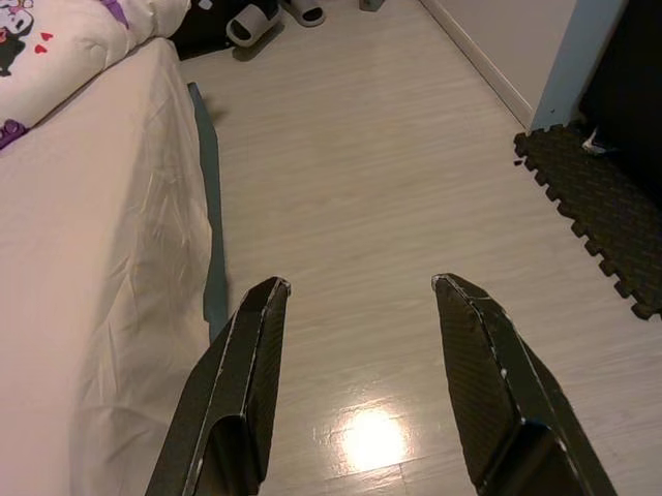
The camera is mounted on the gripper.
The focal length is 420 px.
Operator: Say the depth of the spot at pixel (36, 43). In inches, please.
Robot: 32.7 inches.
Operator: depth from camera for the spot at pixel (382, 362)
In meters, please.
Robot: 0.874 meters.
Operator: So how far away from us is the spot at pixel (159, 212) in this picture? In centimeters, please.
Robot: 67.4 centimeters.
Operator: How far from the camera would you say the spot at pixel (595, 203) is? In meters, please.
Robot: 1.003 meters.
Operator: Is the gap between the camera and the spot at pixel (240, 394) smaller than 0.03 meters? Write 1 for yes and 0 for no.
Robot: 0
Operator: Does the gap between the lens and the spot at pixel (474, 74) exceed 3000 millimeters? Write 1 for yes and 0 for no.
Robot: 0
